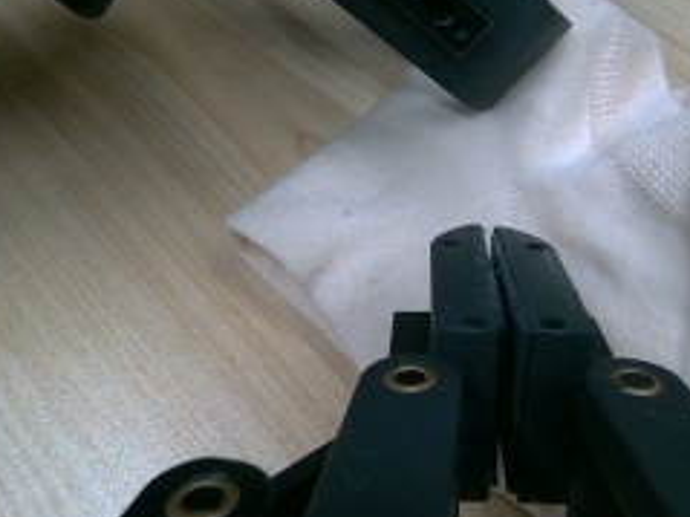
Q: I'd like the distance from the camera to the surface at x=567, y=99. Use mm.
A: Close to 108 mm.
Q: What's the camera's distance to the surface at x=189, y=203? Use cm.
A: That's 14.1 cm.
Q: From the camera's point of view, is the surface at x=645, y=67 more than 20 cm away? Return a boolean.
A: False
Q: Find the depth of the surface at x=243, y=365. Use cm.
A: It's about 12.0 cm away.
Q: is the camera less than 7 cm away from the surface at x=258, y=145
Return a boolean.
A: False
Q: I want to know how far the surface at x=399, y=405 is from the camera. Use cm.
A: It's about 6.3 cm away.
